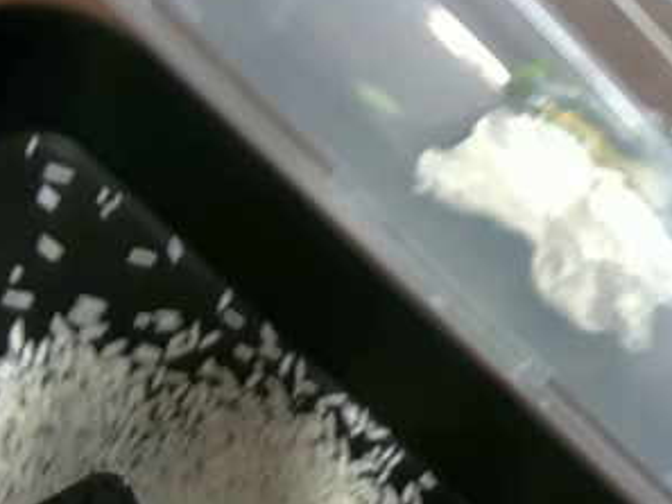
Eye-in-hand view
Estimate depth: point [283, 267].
0.209m.
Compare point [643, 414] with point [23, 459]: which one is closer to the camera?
Point [23, 459].
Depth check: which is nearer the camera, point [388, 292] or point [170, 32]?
Point [388, 292].
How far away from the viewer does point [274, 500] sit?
0.195m.
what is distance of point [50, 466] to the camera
0.176m.
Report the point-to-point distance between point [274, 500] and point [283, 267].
0.062m.
